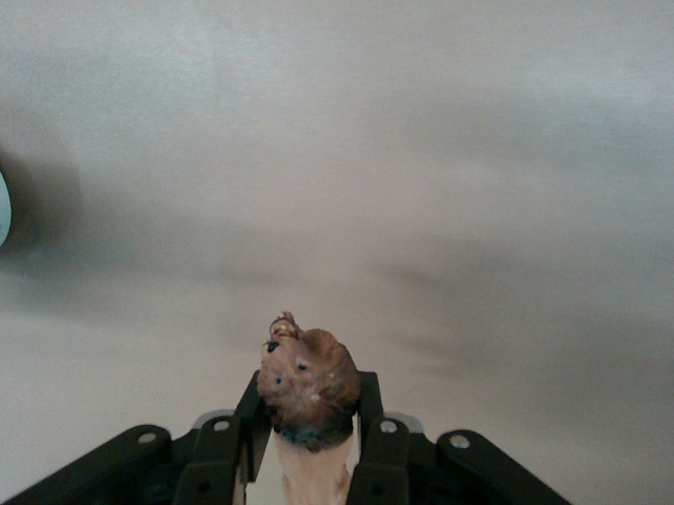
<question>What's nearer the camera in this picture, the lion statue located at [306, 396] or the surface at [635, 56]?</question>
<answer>The lion statue located at [306, 396]</answer>
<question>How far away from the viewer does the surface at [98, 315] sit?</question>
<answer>314 millimetres</answer>
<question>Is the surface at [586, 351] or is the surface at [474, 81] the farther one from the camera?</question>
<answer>The surface at [586, 351]</answer>
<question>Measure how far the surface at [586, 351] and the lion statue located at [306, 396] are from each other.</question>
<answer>245 millimetres</answer>
